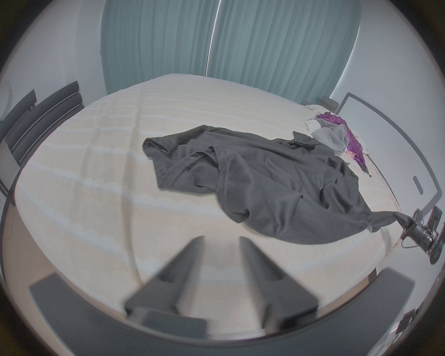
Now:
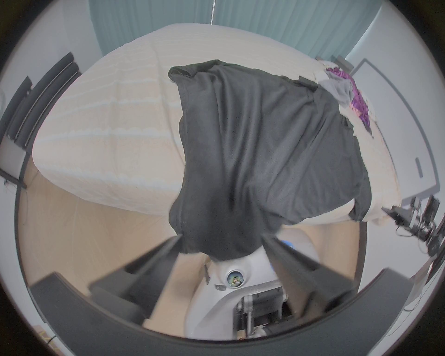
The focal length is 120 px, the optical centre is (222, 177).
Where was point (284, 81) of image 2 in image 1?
[279, 145]
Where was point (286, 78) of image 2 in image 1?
[282, 141]
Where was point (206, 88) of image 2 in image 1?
[181, 175]
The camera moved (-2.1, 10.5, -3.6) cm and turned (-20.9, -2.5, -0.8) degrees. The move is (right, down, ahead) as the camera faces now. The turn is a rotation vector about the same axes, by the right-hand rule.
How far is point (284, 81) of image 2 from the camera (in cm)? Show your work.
Match in image 1: (279, 145)
Lens distortion: too large to triangulate
Depth ≈ 25.8 cm
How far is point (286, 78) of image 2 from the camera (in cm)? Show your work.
Match in image 1: (282, 141)
Lens distortion: too large to triangulate
Depth ≈ 26.8 cm
